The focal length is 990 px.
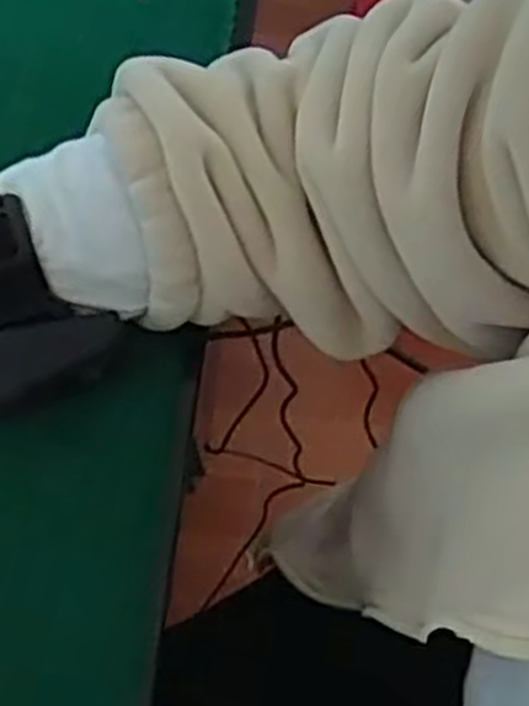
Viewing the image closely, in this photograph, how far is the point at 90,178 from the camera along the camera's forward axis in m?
0.393

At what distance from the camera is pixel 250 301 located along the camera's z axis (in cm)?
40.8

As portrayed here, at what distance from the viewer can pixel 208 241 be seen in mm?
390

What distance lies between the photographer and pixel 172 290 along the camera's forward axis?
0.401 m

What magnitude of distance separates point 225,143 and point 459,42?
95 mm

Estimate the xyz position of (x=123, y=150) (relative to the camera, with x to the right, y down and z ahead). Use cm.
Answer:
(-5.6, -8.1, 38.9)

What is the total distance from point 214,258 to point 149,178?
0.041 m

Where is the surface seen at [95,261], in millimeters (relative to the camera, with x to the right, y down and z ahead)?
(-68, -37, 395)

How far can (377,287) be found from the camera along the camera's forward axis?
38.4 cm

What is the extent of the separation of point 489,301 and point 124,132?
157mm

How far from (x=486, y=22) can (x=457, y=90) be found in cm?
2.5

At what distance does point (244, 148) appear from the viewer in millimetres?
381

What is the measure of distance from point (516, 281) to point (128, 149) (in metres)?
0.157

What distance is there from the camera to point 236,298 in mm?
406

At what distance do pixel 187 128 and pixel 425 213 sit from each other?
99 millimetres

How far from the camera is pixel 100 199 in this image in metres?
0.390

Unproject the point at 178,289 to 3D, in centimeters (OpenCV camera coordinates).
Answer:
(-3.5, -2.6, 40.1)

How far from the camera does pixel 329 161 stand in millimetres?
346
